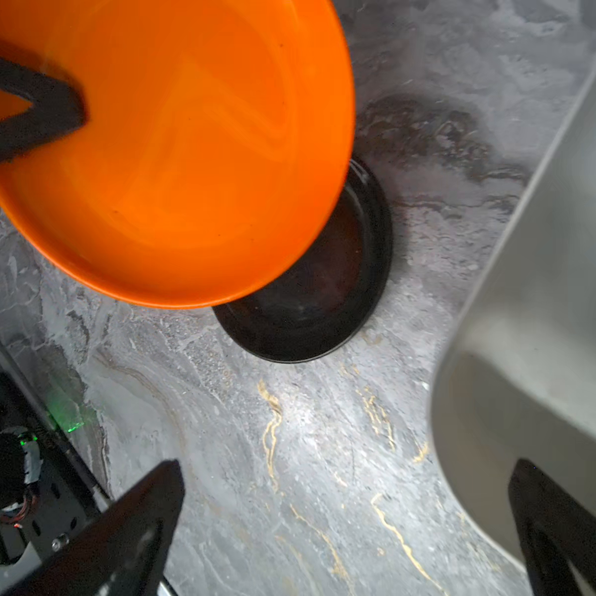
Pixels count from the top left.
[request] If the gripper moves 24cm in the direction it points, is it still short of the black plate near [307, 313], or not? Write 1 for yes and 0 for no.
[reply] 0
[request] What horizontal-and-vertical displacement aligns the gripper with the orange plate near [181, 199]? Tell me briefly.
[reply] Adjust 7.6cm left and 5.1cm up.
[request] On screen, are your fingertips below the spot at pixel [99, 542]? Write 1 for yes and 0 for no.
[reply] 0.
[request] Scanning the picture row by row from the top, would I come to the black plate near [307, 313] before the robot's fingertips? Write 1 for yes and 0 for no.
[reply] 1.
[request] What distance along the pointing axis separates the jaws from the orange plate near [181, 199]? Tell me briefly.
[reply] It's 10.1cm.
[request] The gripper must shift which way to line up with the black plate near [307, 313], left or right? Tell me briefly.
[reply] left
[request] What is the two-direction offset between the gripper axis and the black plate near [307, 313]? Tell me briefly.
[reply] The gripper should go 2.5cm left and 3.7cm down.
